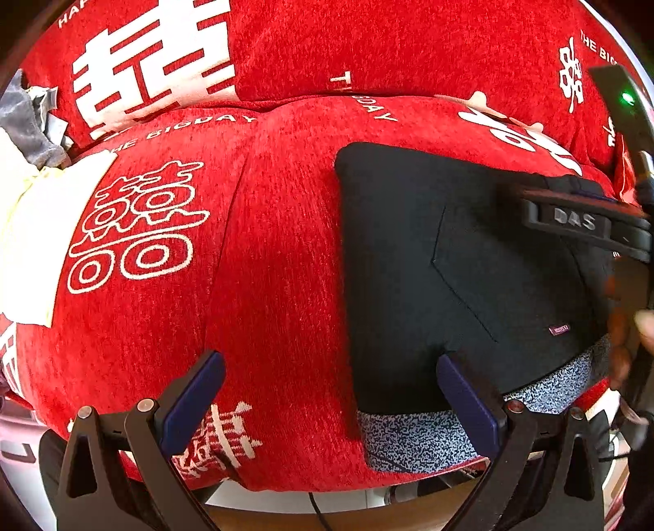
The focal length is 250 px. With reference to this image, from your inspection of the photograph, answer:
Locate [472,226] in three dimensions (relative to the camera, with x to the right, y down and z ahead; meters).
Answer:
(0.081, -0.030, 0.124)

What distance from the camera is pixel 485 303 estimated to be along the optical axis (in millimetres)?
111

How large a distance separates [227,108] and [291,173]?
274 mm

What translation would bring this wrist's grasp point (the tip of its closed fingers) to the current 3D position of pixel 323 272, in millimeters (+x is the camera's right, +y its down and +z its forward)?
(-3, -40, 54)

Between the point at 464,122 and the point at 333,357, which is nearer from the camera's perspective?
the point at 333,357

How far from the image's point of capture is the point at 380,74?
12.07 inches

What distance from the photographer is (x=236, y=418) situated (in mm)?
153

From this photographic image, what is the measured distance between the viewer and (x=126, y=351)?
154 mm

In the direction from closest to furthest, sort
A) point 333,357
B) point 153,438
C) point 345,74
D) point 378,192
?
point 153,438
point 378,192
point 333,357
point 345,74

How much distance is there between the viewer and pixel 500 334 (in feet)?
0.34

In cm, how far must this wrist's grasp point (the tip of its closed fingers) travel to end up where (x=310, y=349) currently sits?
3.9

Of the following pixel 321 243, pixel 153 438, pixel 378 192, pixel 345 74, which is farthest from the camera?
pixel 345 74

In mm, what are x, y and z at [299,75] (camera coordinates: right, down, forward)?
(-48, -332, 310)

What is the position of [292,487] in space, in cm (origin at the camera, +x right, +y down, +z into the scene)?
(-3.2, 18.1, 16.2)

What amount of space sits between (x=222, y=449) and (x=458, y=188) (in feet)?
0.81

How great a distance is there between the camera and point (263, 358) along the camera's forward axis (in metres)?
0.17

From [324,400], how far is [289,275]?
9.3 centimetres

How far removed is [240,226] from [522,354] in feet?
0.77

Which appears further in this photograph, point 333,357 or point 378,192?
point 333,357

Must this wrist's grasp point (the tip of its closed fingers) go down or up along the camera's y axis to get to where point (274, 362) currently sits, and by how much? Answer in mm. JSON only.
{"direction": "down", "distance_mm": 22}

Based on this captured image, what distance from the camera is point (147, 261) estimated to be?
188 millimetres

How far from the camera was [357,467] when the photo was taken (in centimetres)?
14.9

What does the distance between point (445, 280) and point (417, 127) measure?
0.916 feet

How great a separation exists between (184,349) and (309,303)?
106 mm

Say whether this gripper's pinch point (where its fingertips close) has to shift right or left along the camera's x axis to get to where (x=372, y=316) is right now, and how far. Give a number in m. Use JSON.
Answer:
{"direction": "right", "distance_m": 0.021}

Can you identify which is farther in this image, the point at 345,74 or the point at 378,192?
the point at 345,74

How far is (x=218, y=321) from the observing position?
0.18 meters
